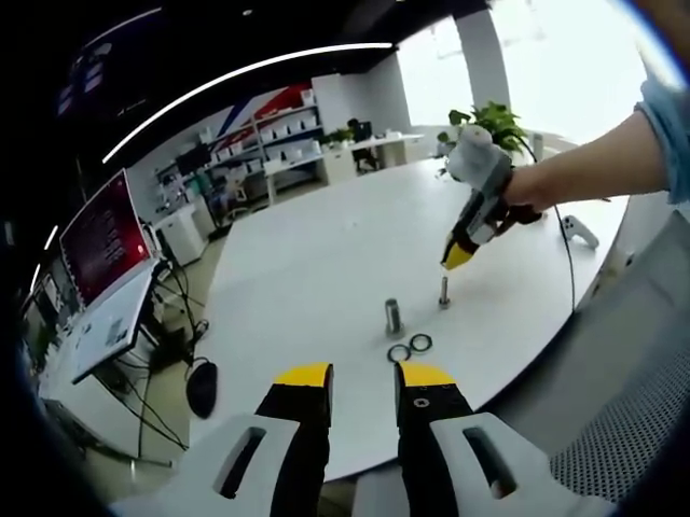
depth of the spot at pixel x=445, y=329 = 32.7 centimetres
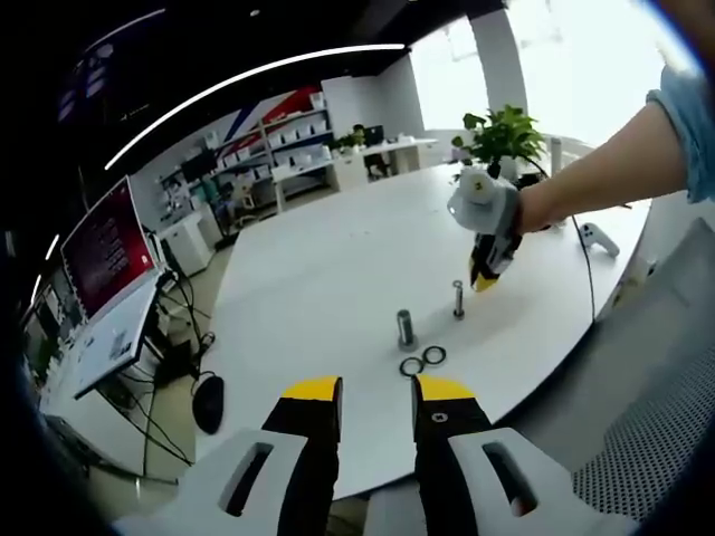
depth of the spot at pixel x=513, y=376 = 25.3 centimetres
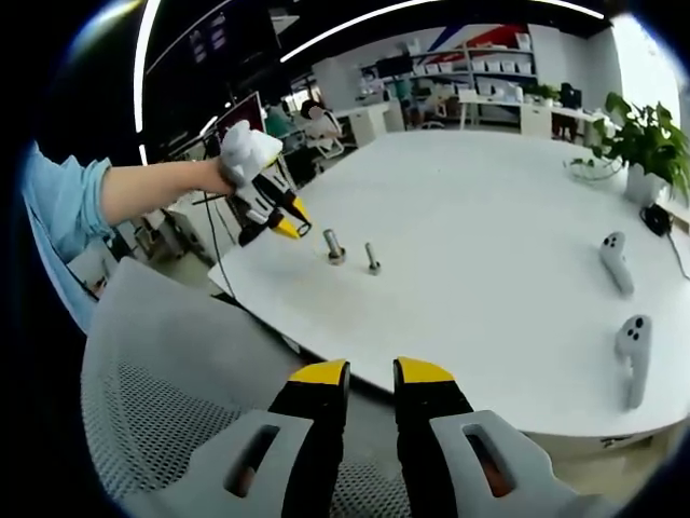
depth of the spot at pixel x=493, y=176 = 53.2 centimetres
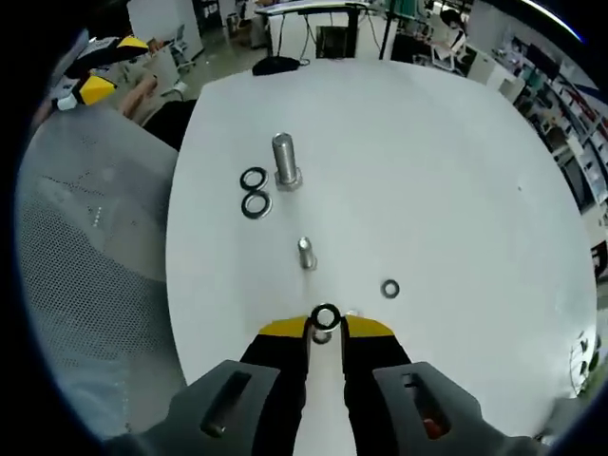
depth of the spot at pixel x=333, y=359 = 15.6 centimetres
